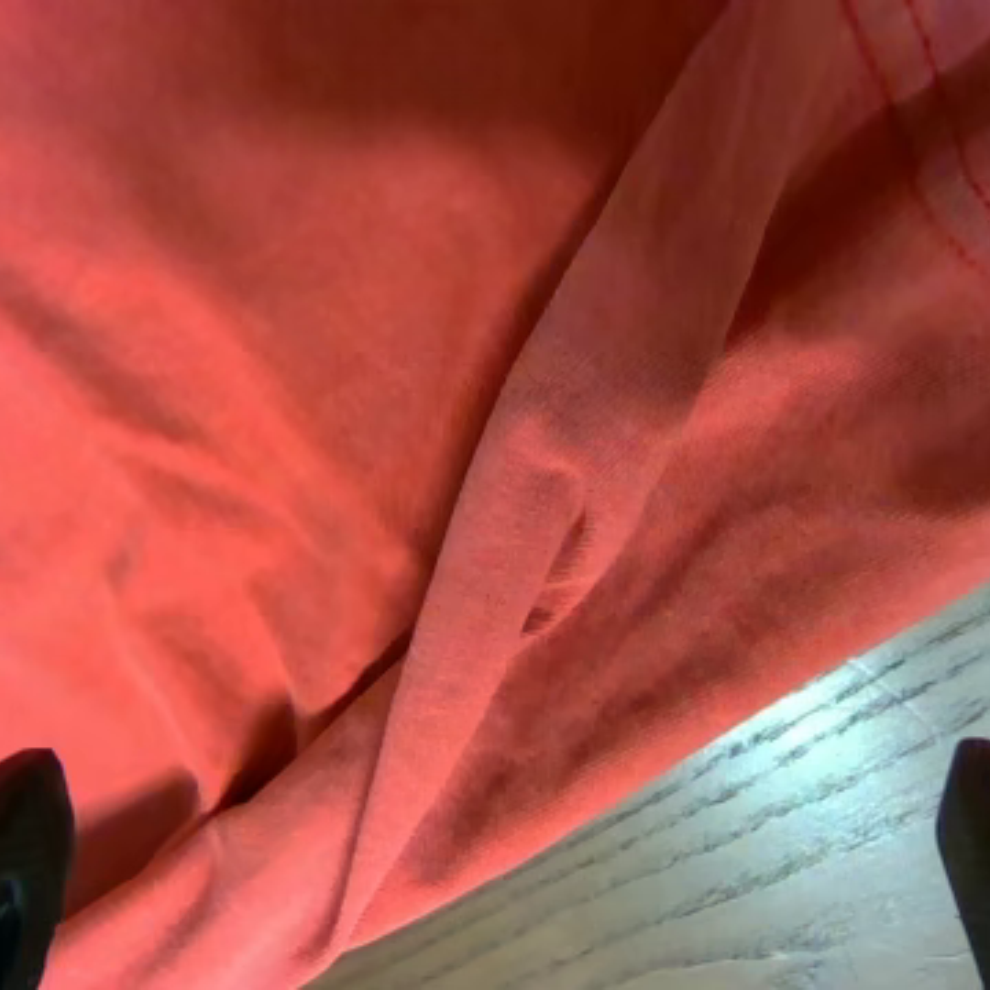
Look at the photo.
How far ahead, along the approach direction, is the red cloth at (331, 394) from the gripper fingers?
7.9 centimetres along the approach axis.

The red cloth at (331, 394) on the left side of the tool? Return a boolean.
true

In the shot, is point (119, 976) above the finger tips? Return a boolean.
False.

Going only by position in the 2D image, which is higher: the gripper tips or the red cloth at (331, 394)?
In the 2D image, the red cloth at (331, 394) appears higher than the gripper tips.

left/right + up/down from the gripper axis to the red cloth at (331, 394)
It's 3.0 centimetres left and 2.1 centimetres up.

